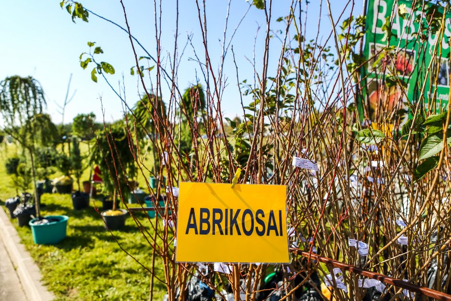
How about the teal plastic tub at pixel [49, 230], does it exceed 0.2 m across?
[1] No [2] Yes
[2] Yes
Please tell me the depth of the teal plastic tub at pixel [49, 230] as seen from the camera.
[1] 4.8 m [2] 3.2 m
[1] 4.8 m
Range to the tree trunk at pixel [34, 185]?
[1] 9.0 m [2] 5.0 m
[2] 5.0 m
